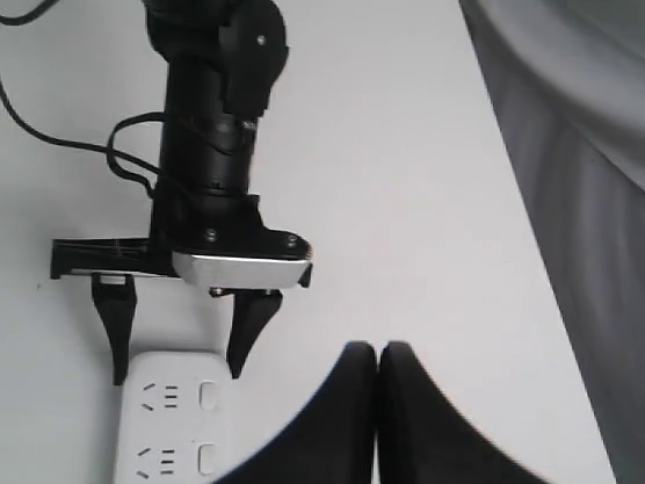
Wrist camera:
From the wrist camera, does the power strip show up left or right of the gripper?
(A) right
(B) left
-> B
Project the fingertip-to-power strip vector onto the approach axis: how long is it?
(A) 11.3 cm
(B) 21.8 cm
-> B
